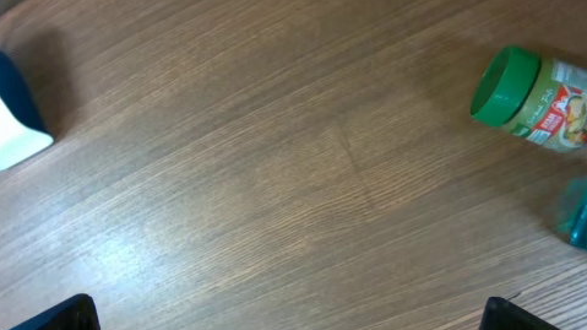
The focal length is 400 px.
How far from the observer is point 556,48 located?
0.366 meters

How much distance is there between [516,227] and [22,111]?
0.494 meters

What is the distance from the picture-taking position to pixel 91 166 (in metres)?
0.425

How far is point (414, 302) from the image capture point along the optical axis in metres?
0.381

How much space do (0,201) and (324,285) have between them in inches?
14.63

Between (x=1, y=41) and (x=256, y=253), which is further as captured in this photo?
(x=1, y=41)

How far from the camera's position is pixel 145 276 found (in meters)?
0.417

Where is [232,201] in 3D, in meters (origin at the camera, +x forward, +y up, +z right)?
(0.405, -0.038, -0.062)

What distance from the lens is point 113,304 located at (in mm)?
421

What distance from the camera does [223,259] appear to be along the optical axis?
15.97 inches

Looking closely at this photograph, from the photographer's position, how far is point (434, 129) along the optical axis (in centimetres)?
38.0

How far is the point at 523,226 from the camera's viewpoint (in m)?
0.369

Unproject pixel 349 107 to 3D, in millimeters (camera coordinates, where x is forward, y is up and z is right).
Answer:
(390, 56, 55)

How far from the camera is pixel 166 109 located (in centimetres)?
41.5

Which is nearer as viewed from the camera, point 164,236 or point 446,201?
point 446,201

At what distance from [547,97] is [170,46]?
0.348 metres

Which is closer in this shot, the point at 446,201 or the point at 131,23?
the point at 446,201

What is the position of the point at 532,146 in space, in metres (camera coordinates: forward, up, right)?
(0.368, 0.017, 0.221)

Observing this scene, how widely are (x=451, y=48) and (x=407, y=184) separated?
136 millimetres

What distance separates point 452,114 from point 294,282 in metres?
0.224

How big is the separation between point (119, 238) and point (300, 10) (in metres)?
0.303
